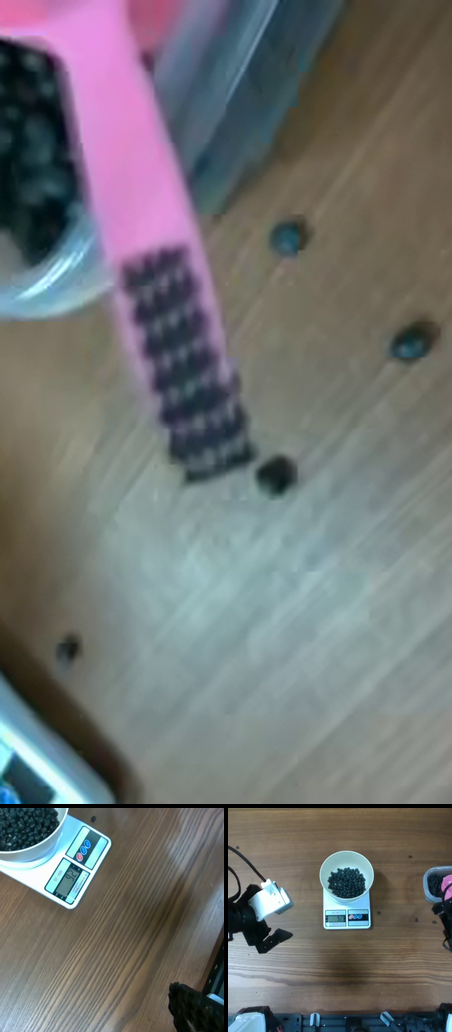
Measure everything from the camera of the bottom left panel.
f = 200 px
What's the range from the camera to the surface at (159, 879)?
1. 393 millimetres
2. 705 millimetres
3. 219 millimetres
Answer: 1
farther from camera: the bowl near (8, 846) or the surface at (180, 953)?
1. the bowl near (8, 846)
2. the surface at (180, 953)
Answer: 2
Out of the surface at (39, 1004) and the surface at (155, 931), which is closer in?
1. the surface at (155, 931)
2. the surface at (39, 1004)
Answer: 2
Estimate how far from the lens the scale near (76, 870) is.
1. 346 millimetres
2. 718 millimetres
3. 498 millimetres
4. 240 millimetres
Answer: 1
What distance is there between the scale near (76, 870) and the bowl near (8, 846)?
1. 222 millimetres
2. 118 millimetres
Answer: 2
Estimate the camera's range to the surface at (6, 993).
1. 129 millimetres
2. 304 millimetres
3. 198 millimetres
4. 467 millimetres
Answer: 2
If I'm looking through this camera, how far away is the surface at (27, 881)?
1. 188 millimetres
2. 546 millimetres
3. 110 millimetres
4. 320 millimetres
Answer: 4
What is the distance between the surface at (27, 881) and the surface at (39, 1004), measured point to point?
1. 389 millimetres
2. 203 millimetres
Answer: 2
